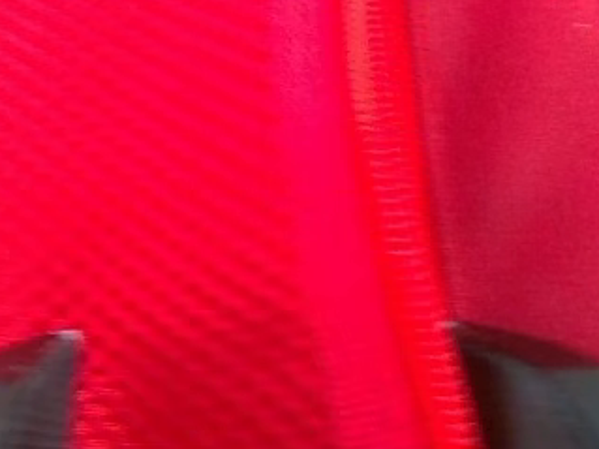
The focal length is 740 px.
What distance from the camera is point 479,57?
0.375 ft

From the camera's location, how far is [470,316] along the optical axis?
0.10m

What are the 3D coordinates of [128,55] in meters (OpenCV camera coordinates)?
(-0.028, -0.027, 0.119)

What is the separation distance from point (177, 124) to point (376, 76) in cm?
3.0

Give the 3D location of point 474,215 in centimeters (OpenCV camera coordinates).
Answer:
(2.3, -0.1, 10.5)

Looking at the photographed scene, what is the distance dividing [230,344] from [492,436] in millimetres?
35

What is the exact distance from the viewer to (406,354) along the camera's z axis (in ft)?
0.30

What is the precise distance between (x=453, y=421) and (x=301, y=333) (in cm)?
2.2

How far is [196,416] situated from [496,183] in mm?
52

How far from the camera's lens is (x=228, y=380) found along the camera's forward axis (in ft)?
0.32

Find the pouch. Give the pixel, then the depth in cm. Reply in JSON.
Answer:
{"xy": [153, 203], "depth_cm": 10.8}

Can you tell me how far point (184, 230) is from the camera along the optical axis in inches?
4.14

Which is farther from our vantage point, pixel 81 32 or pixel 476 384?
pixel 81 32

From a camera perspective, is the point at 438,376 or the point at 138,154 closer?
the point at 438,376

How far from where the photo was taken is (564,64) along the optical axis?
4.45 inches

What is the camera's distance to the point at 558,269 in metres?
0.10

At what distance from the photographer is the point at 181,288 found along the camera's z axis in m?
0.10
